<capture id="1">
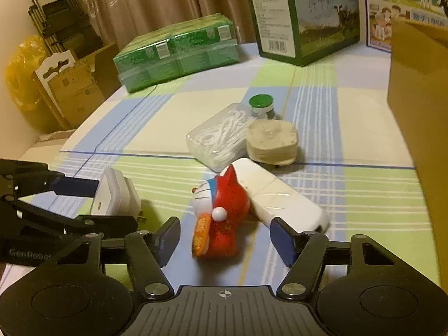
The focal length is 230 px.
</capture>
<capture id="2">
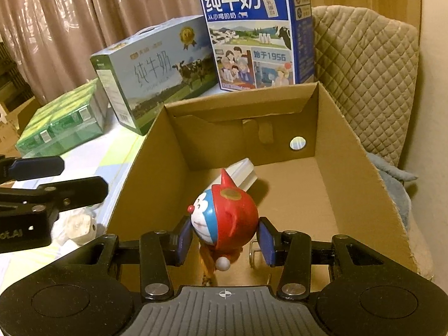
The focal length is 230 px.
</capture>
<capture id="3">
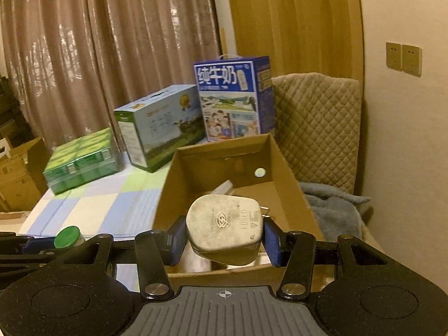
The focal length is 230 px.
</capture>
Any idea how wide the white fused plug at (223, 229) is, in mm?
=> 43 millimetres
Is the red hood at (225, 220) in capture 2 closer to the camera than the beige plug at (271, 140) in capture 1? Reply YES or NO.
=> YES
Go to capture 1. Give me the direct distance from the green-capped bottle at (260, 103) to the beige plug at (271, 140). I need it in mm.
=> 80 millimetres
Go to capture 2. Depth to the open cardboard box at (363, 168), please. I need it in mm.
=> 177 millimetres
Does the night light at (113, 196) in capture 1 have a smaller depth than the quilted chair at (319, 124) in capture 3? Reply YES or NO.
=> YES
